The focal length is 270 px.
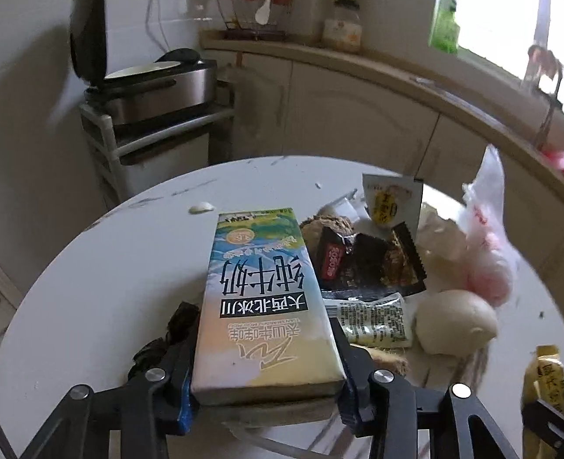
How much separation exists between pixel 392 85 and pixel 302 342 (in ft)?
2.330

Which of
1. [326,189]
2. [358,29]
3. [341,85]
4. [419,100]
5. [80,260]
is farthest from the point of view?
[358,29]

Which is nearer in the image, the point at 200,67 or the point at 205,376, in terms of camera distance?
the point at 205,376

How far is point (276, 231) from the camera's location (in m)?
0.143

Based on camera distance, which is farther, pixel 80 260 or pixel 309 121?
pixel 309 121

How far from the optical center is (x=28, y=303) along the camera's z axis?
6.52 inches

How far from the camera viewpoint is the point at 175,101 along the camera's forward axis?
715 mm

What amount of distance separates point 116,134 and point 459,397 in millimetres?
851

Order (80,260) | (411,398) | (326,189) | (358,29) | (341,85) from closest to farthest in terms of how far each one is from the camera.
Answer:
(411,398)
(80,260)
(326,189)
(341,85)
(358,29)

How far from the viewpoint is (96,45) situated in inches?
18.35

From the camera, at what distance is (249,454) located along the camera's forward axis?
0.130 meters

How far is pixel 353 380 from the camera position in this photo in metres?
0.075

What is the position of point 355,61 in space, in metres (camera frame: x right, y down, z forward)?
(0.214, -0.478, 0.674)

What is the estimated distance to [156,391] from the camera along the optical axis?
64mm

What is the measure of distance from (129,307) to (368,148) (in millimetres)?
717

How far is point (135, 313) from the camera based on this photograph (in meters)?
0.187

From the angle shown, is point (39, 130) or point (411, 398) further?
point (39, 130)

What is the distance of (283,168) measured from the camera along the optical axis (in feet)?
1.184

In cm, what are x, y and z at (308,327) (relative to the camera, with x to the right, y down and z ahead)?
(0.9, 3.3, 9.0)

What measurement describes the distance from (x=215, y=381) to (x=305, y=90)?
2.797 feet

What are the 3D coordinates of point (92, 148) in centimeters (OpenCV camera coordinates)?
(-66.2, -30.2, 79.7)

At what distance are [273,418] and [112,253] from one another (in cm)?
21.5

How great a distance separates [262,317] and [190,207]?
213mm
